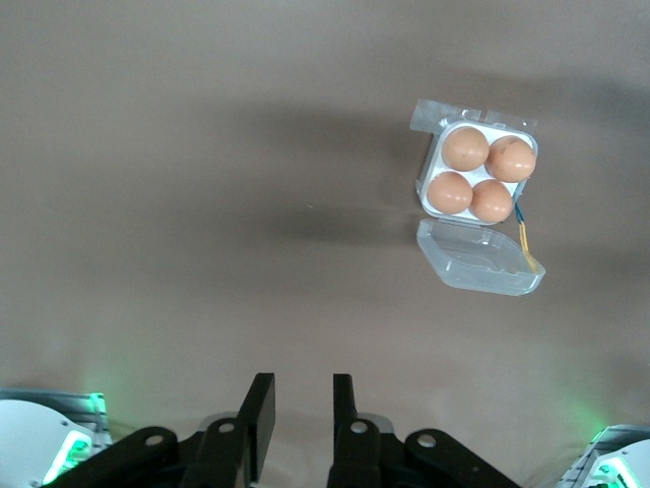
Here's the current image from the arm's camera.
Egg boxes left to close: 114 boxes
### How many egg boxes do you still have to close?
114 boxes

### Please report the distance between the lens and the spot at (x=187, y=51). Answer in mm.
352 millimeters

### From the camera, how far is the box near (x=426, y=187)? Answer in mm.
400 millimeters

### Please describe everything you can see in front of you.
An open clear plastic container with a white inner tray holds four brown eggs, and a thin blue and yellow item rests against its side. It sits towards the upper right of a mostly empty grey-brown surface. My two black gripper fingers reach in from the bottom, with white parts glowing green at either corner.

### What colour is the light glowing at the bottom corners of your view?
Bright green

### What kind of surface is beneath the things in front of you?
It is a plain, smooth, slightly shiny grey-brown surface.

